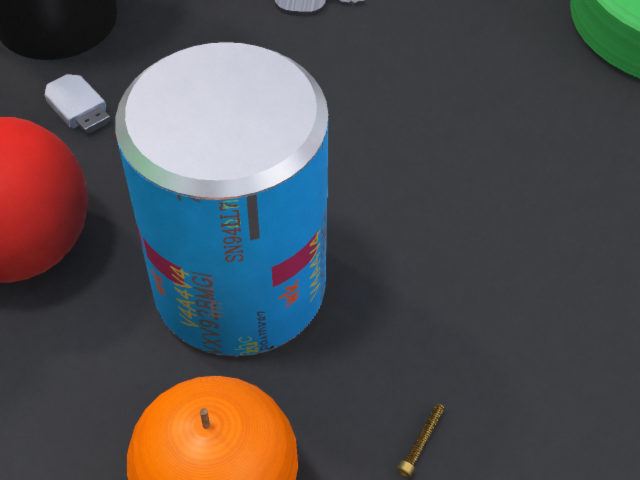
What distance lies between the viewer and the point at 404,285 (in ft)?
1.420

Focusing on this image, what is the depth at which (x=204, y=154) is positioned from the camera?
0.331 meters

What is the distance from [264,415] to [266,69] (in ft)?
0.399

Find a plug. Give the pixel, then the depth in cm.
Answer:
(77, 103), 48.7 cm

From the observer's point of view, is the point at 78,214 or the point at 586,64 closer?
the point at 78,214

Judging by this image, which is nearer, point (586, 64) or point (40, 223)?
point (40, 223)

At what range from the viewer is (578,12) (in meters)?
0.522

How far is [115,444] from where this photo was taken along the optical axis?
0.387 m

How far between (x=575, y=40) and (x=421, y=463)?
0.847ft

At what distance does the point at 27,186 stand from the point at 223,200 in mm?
105

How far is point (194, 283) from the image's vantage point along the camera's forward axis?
368mm

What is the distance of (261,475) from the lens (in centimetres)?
33.1

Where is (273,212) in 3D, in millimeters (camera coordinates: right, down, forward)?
(-16, -9, 339)

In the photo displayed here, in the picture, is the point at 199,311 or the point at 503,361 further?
the point at 503,361

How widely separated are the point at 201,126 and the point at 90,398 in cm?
12.9

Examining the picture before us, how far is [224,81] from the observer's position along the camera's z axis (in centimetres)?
35.2

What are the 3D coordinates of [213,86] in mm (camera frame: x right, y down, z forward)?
(-37, -54, 350)

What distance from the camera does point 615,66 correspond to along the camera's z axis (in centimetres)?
51.0
